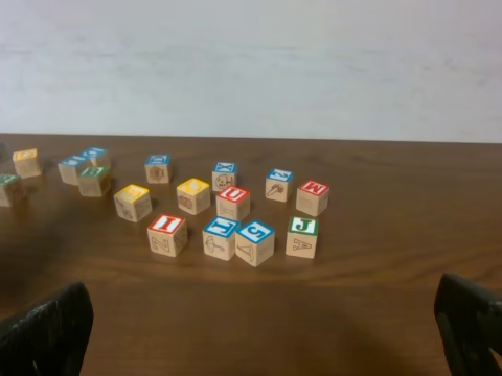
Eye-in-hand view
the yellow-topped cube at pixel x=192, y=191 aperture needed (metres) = 0.04
